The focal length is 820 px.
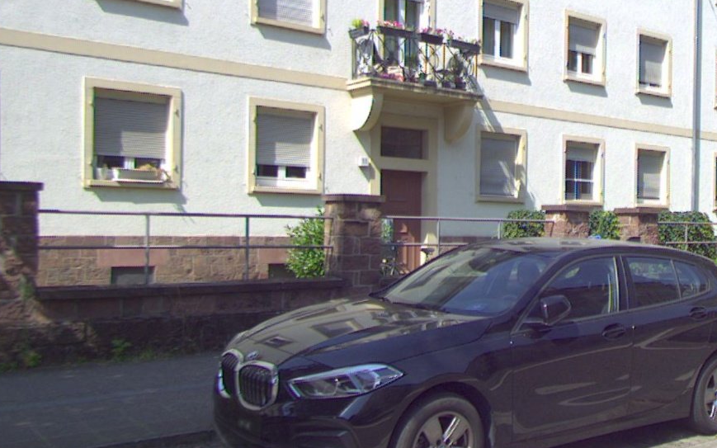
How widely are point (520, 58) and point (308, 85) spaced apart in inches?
220

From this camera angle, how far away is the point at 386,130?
19.3 m

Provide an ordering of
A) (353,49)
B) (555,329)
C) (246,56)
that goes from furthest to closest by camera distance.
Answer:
(353,49), (246,56), (555,329)

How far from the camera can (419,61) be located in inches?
653

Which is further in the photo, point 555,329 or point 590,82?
point 590,82

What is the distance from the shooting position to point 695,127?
22253mm

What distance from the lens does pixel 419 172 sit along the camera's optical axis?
17.8 meters

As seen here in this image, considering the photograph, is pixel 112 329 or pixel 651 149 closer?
pixel 112 329

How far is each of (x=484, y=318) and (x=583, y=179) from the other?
16.7 m

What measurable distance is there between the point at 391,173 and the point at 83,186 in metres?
5.94

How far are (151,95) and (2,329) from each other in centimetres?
758

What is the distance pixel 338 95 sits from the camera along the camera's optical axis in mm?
16560

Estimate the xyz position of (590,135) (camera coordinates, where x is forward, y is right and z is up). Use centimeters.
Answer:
(2007, 584, 215)

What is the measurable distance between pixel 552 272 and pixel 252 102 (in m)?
11.2

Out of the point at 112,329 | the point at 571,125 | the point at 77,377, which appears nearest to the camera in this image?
the point at 77,377

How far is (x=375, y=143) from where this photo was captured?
19.6m

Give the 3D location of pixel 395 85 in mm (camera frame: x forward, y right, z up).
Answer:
(16267, 763, 2626)

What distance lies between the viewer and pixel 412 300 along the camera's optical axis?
17.6ft

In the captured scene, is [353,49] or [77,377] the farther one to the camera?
[353,49]

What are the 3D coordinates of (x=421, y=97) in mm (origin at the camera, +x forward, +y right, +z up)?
(17487, 1365, 2588)

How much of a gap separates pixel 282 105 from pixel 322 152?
114 centimetres

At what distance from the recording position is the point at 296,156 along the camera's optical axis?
16.3 metres

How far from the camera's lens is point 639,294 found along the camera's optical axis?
6.45m
